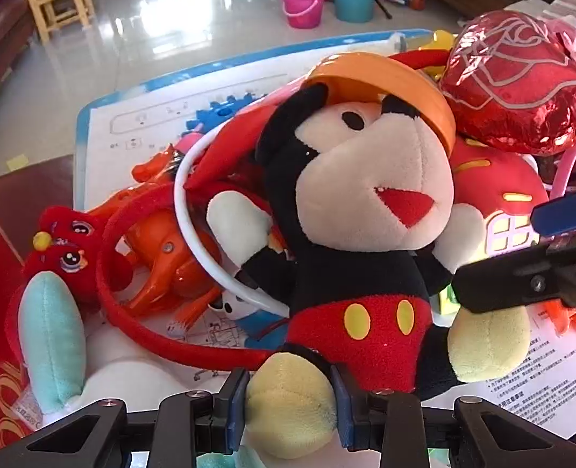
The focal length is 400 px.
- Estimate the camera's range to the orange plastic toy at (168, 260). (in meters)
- Roughly 0.250 meters
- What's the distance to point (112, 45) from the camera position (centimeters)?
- Roughly 176.8 centimeters
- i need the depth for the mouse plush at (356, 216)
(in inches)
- Roughly 6.4 inches
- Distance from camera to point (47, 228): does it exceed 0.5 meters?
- No
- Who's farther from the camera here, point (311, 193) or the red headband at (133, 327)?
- The red headband at (133, 327)
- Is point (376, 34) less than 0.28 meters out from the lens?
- No
